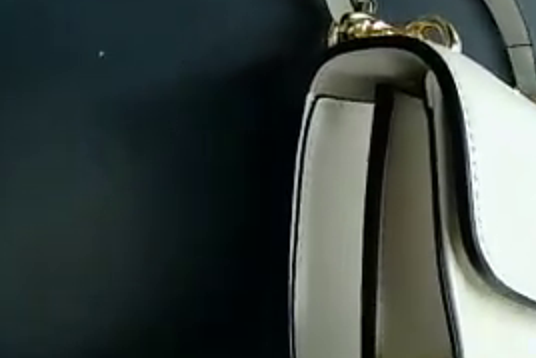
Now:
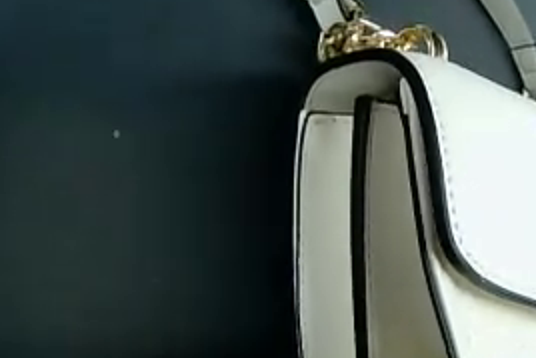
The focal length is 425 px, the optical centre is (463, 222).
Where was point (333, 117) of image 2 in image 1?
moved
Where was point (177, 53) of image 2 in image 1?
[289, 40]
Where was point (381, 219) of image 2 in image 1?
moved
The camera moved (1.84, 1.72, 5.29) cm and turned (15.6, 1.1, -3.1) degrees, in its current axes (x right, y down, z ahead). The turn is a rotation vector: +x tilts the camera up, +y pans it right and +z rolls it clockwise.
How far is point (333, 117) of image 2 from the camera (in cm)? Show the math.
In image 1: it moved, so can't triangulate
Estimated depth ≈ 12.2 cm
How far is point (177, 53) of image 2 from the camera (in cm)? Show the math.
In image 1: (289, 40)
Lens distortion: too large to triangulate
Estimated depth ≈ 9.3 cm
